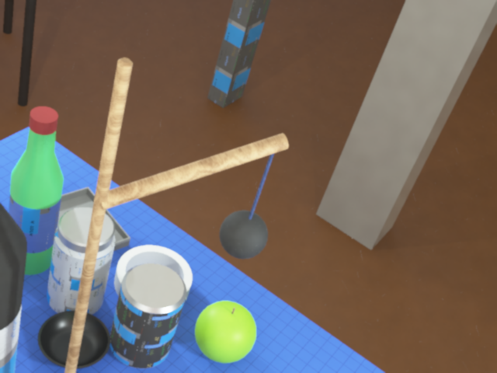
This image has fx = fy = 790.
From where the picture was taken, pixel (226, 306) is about 94.9 centimetres away.
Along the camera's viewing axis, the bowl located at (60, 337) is 93.4 centimetres out.
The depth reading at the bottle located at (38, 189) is 90.8 centimetres.
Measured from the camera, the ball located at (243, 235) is 70.5 centimetres away.
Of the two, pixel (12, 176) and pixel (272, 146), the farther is pixel (12, 176).
